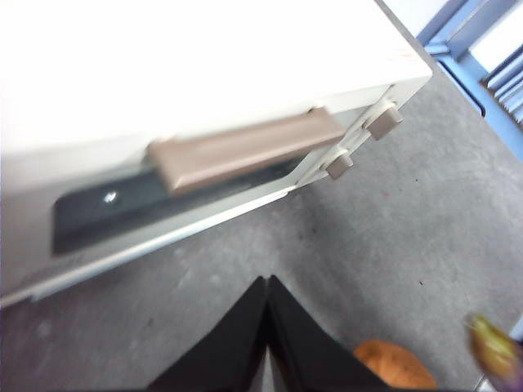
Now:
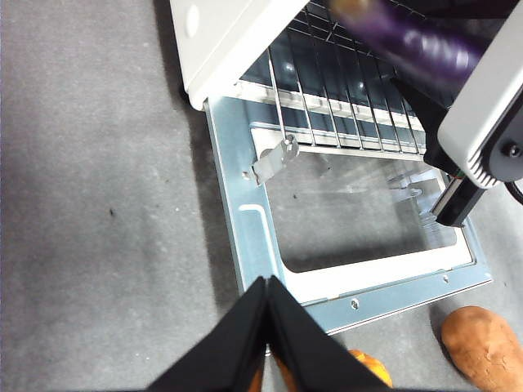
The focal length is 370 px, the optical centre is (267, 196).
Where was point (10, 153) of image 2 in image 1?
out of view
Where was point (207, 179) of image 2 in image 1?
[45, 352]
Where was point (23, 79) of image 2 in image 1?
out of view
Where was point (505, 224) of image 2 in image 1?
[409, 219]
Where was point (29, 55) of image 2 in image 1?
out of view
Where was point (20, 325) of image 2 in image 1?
out of view
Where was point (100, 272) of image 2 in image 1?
out of view
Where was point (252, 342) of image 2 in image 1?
on the gripper
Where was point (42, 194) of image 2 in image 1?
out of view
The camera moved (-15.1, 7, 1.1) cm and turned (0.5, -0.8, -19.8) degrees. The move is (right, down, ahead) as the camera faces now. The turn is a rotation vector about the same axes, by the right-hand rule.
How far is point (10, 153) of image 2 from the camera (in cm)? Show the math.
Match in image 1: out of view, so can't triangulate
Estimated depth ≈ 20.4 cm
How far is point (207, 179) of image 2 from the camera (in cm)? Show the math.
Match in image 1: (45, 352)
Lens distortion: small
With the camera's turn undone = (45, 352) rotated by (-0.5, 0.8, 19.8) degrees = (11, 271)
Shift in x = 11 - 207 = -196 px
Pixels from centre = 11 - 267 = -256 px
Depth = (focal length × move right - pixels from centre × move ahead) / shift = (370 × (-15.1) - (-256) × 1.1) / (-196) = (-5587 - (-281.6)) / (-196) = -5305.4 / (-196) = 27.1 cm
